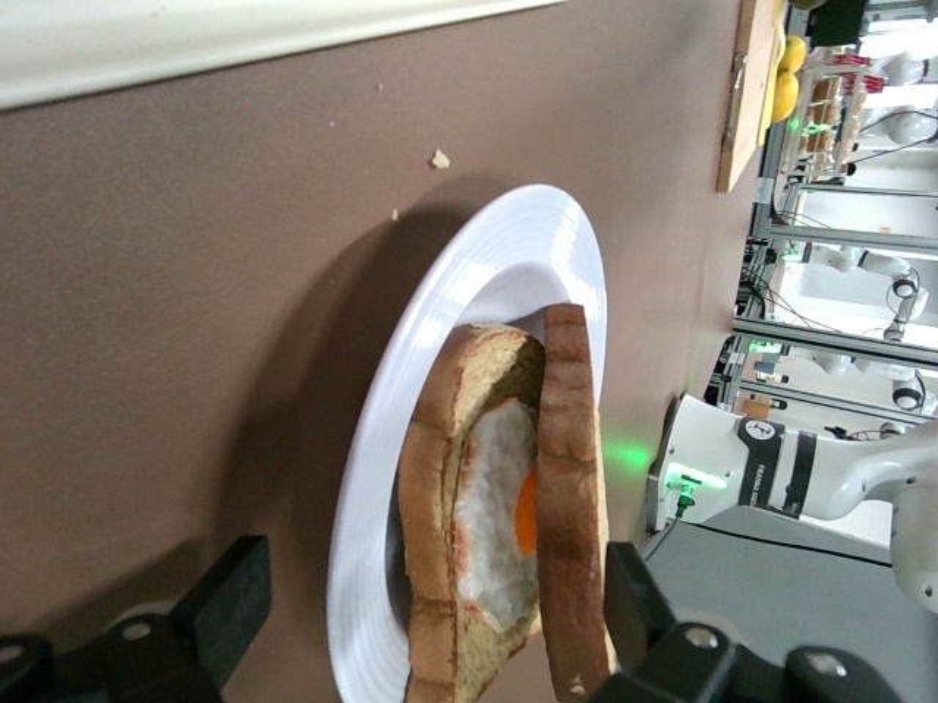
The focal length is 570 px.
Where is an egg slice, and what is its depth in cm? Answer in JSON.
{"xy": [493, 513], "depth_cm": 20.2}
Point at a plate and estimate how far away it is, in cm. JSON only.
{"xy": [525, 255], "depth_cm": 21.9}
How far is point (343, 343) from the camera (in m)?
0.181
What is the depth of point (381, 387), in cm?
15.8
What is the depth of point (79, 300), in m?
0.110
